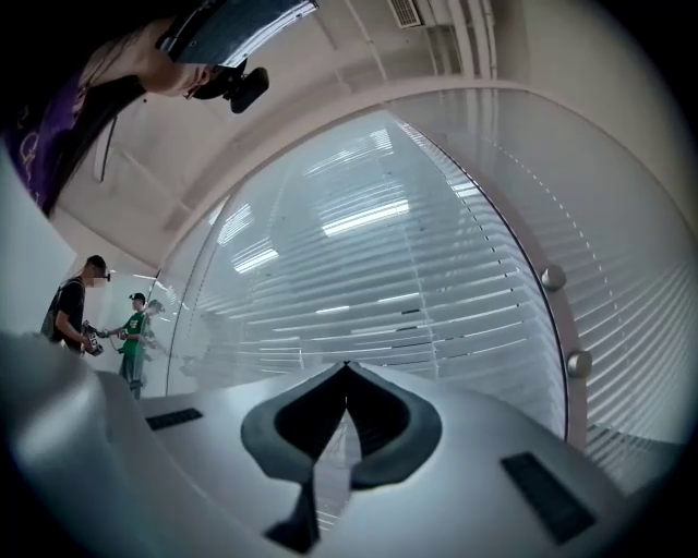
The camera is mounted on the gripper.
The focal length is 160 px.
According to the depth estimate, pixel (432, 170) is 281mm from the camera.
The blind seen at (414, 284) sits 209mm from the camera.
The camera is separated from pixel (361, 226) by 293mm.
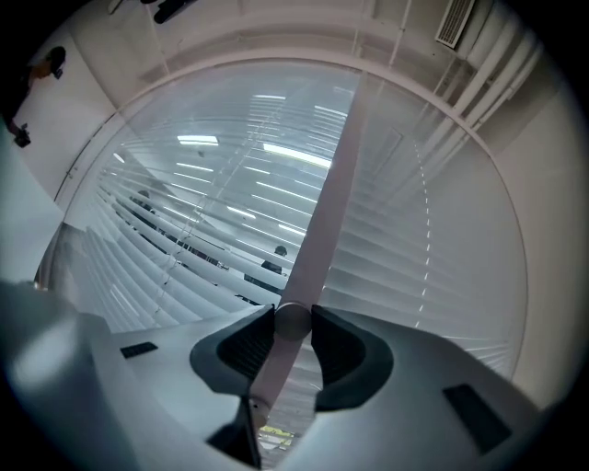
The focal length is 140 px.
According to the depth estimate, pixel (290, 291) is 104mm from the camera.
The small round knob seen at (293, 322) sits 95mm from the camera.
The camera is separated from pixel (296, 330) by 95mm.
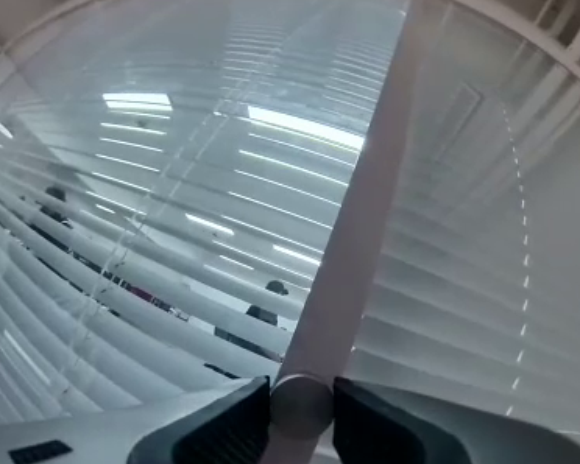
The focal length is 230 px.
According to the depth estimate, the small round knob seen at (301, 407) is 85mm from the camera.
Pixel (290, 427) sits 84mm from the camera.
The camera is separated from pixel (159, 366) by 122mm.
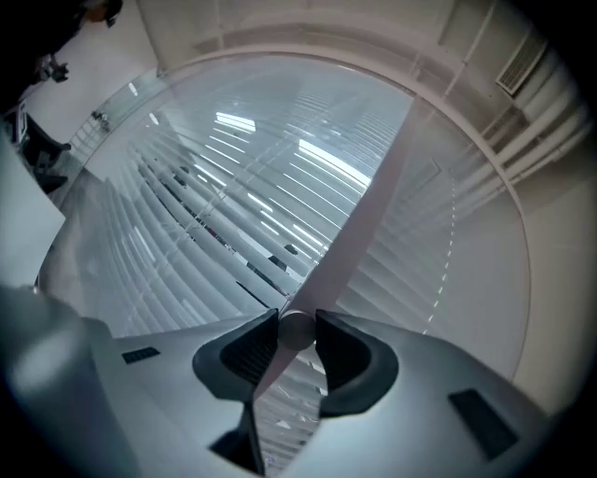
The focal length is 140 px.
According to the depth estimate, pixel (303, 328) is 100mm from the camera.
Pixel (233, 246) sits 150mm from the camera.
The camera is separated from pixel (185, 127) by 205mm.
